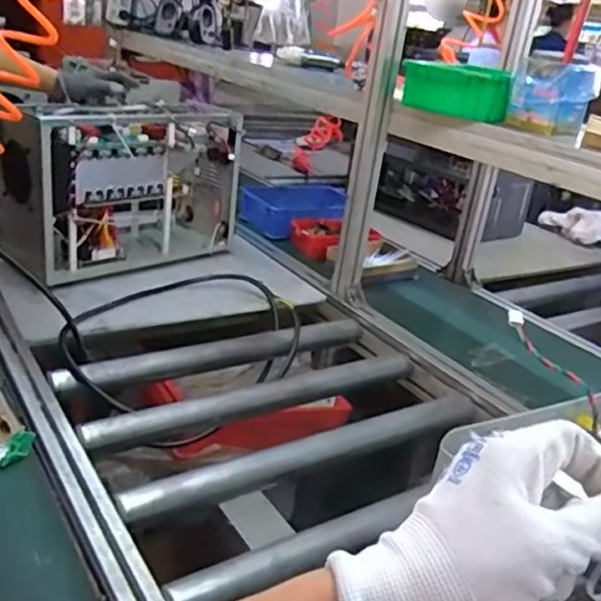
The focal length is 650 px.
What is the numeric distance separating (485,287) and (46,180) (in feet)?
3.276

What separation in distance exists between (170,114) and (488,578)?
123.4cm

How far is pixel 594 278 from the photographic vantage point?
1.881m

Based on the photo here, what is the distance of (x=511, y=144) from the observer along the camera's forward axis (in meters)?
0.995

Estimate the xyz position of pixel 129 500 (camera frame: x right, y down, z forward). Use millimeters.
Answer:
(-199, 232, 747)

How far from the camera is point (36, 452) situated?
0.756 m

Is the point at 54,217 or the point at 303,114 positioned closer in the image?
the point at 54,217

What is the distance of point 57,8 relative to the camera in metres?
2.076

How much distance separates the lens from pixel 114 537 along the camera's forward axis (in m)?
0.660

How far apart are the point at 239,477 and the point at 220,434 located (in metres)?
0.359

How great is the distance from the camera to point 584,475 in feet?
0.991

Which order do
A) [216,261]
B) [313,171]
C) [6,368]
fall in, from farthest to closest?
1. [313,171]
2. [216,261]
3. [6,368]

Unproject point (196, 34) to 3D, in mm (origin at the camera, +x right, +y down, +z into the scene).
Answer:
(-343, -871, 2142)

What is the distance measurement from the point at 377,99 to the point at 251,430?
653 millimetres

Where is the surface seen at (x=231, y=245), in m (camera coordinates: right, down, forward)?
(-0.160, -0.128, 1.510)

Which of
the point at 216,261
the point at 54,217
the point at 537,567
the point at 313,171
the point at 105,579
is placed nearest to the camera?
the point at 537,567

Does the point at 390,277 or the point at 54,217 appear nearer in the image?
the point at 54,217

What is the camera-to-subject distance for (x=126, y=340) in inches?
45.67

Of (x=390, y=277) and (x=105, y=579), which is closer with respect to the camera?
(x=105, y=579)

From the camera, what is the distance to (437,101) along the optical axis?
109.9 cm

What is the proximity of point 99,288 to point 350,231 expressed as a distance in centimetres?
50.1

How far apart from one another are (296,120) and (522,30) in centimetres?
159.3

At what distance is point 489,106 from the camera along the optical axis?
3.435 ft
